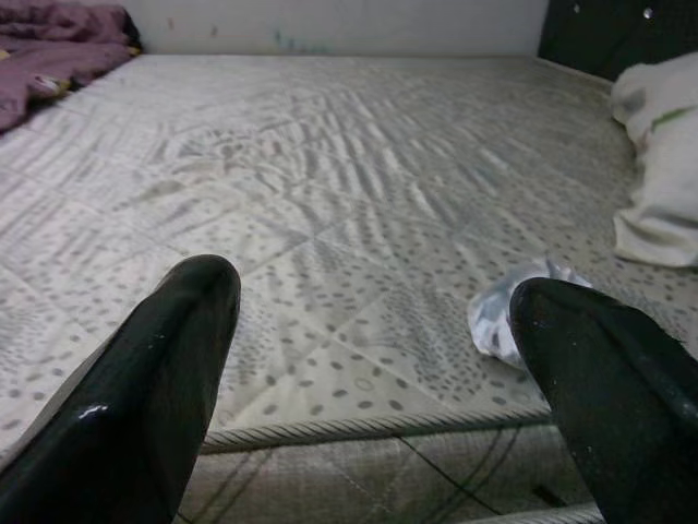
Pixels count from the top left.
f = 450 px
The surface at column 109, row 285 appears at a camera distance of 13.8 in.
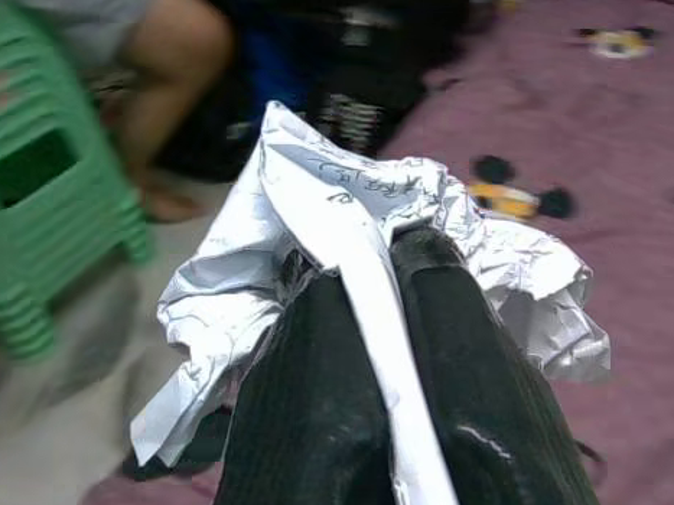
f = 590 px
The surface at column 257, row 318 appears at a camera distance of 3.8 in.
